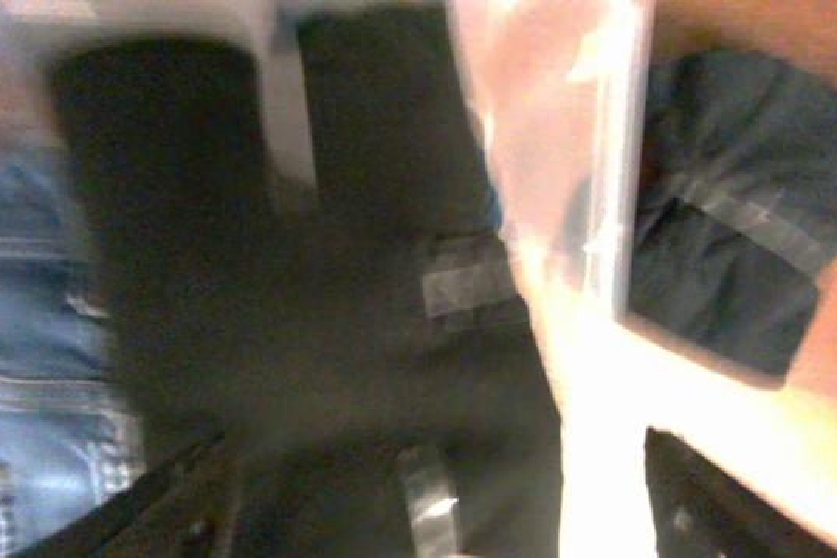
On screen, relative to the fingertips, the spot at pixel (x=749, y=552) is lower.
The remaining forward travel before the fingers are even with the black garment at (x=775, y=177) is 18 cm.
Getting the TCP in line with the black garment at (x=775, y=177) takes 18 cm to the right and 1 cm up.
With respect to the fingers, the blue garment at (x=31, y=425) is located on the left.
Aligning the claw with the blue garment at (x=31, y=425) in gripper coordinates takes 13 cm to the left and 4 cm down.
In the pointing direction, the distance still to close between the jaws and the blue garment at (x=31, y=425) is 6 cm.
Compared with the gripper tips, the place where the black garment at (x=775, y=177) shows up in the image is higher.
